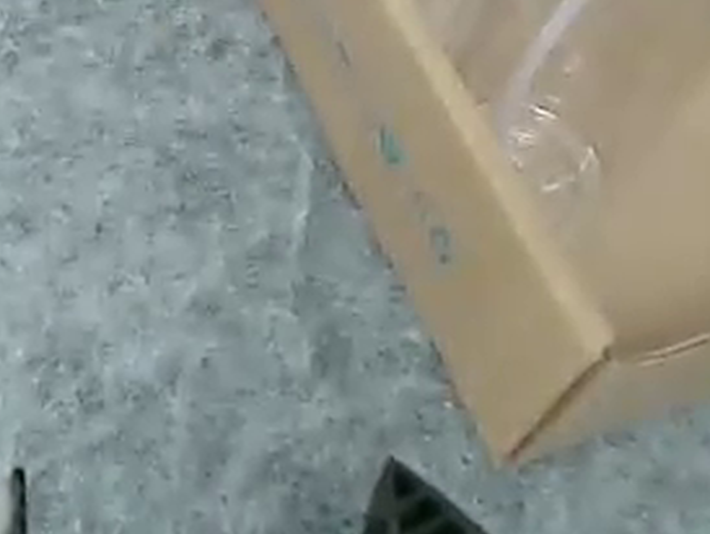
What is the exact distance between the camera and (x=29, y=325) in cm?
23.9

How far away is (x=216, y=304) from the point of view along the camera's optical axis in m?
0.25

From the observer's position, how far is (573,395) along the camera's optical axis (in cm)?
19.6

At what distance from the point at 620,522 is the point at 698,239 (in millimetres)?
74

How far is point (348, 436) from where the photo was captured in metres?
0.24

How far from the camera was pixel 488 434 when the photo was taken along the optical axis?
0.23m

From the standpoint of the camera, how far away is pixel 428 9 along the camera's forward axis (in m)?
0.30

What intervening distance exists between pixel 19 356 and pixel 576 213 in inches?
5.03

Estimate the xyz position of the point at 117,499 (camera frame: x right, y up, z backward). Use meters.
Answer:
(-0.045, -0.045, -0.220)

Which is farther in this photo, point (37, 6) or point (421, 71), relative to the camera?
point (37, 6)

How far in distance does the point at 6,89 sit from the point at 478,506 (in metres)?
0.14

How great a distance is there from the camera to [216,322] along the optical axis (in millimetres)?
247

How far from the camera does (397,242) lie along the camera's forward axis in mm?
244

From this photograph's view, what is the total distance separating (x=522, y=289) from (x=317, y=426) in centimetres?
5.7

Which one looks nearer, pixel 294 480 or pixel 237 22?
pixel 294 480

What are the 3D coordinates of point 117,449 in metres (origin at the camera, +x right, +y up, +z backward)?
(-0.047, -0.036, -0.227)

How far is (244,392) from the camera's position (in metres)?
0.24

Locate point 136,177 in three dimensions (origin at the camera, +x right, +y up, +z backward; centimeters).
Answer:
(-4.9, 2.1, -26.4)

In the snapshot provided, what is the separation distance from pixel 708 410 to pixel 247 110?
0.12 meters

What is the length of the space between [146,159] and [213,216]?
0.02 m
